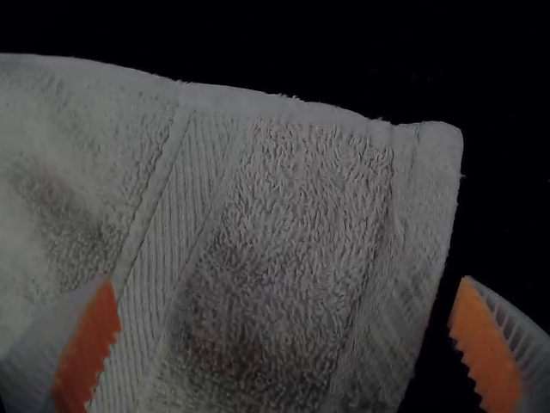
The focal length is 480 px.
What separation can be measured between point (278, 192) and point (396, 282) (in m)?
0.040

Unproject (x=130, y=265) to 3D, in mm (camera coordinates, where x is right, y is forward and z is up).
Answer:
(-46, 139, -15)

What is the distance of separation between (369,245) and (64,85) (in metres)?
0.132

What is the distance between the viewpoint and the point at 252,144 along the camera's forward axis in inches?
5.39

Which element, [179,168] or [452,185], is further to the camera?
[179,168]

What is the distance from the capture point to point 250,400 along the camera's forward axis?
0.394 feet

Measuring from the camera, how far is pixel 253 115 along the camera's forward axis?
139 millimetres

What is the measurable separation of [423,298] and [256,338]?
0.045 metres

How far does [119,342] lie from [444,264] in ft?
0.318

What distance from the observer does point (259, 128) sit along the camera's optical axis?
13.7 cm

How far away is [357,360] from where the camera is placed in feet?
0.383

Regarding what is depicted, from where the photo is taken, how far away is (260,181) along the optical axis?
133 millimetres

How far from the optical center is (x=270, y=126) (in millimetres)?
136

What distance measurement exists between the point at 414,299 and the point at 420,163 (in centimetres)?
3.6

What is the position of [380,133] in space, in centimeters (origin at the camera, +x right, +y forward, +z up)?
(2.7, 12.6, 2.2)

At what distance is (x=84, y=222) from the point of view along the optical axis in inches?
5.73

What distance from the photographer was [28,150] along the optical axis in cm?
15.8

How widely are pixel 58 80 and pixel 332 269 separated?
13.2 centimetres

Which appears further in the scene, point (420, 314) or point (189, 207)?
point (189, 207)

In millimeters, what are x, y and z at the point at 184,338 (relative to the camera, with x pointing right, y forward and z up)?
(-28, 129, -35)
